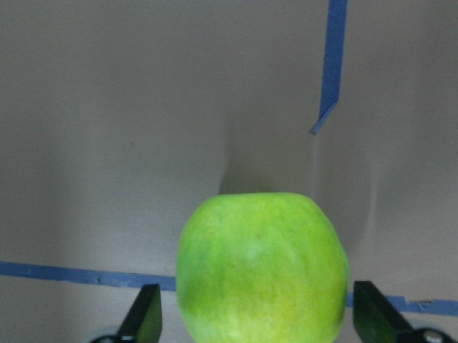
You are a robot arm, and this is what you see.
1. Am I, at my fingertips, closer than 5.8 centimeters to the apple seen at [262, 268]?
yes
